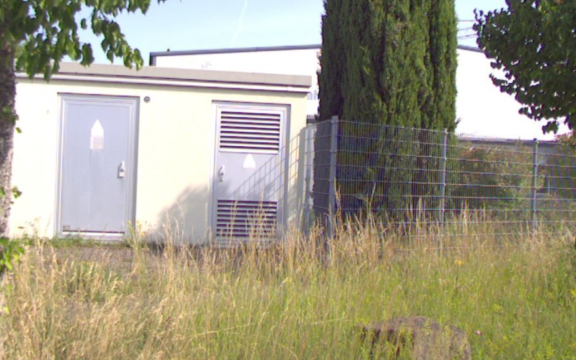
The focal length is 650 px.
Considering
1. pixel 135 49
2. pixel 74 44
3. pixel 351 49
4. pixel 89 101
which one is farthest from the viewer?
pixel 351 49

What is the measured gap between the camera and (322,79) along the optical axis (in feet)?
40.7

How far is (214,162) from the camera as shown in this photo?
10.5 metres

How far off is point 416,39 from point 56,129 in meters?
5.98

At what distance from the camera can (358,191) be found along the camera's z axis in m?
10.9

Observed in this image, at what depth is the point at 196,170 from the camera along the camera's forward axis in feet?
33.5

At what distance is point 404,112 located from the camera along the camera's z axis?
10.8 m

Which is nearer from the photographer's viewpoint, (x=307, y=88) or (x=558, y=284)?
(x=558, y=284)

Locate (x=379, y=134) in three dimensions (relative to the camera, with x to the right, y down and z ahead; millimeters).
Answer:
(1442, -702, 10793)

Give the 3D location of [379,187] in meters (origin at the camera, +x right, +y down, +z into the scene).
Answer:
(1.44, 0.11, 10.89)

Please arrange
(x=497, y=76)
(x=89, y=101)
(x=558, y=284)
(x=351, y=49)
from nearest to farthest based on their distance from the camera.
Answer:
(x=558, y=284), (x=497, y=76), (x=89, y=101), (x=351, y=49)

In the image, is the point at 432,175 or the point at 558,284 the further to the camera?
the point at 432,175

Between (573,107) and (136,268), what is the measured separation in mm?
6115

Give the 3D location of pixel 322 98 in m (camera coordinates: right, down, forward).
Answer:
(0.63, -1.49, 12.59)

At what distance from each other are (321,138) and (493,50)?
258cm

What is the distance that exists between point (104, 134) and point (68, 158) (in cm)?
67

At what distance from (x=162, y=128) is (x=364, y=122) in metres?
3.26

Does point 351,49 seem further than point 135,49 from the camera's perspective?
Yes

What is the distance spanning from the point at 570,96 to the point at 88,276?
627 centimetres

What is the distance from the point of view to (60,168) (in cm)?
975

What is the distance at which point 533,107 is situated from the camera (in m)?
8.82

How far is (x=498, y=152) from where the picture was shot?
78.2 ft

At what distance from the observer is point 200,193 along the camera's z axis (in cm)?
1027
